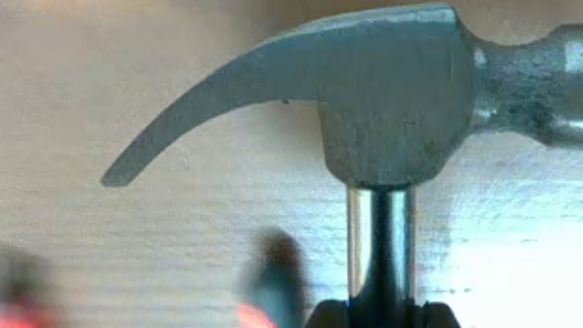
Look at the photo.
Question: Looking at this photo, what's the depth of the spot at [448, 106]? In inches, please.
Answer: about 3.3 in

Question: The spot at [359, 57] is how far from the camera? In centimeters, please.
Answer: about 8.6 cm

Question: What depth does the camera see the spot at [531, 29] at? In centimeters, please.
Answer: about 13.6 cm

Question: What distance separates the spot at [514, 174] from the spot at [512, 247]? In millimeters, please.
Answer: about 19 mm

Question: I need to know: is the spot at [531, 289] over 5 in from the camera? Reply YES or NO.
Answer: YES

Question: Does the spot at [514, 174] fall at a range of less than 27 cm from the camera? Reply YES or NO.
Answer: YES

